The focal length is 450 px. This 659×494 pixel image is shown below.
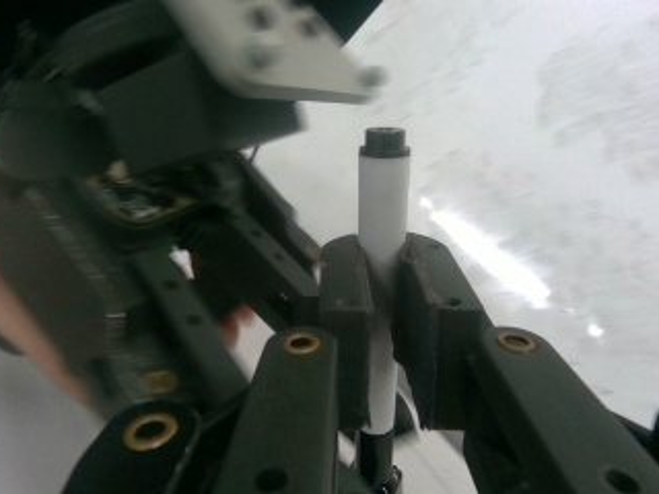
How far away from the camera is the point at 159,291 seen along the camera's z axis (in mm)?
102

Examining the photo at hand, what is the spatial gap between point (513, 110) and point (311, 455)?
9.29 inches

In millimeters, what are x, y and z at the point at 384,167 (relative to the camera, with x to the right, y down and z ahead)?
(11, -16, 92)

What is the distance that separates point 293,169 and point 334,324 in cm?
22.3

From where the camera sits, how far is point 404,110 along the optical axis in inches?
10.65

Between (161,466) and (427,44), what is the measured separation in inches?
11.18

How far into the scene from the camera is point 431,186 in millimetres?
248

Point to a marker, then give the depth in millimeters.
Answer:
(384, 194), 93 millimeters

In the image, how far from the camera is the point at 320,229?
26.9cm

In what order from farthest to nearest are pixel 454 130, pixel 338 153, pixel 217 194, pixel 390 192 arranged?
1. pixel 338 153
2. pixel 454 130
3. pixel 217 194
4. pixel 390 192

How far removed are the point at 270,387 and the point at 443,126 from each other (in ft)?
0.736

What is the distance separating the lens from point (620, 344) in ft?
0.614

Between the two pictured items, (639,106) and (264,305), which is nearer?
(264,305)

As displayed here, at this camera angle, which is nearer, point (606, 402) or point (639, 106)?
point (606, 402)

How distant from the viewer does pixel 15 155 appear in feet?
0.326

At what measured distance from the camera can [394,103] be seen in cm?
27.5

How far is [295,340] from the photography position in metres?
0.075

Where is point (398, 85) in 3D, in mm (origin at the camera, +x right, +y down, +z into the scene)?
(43, -101, 278)
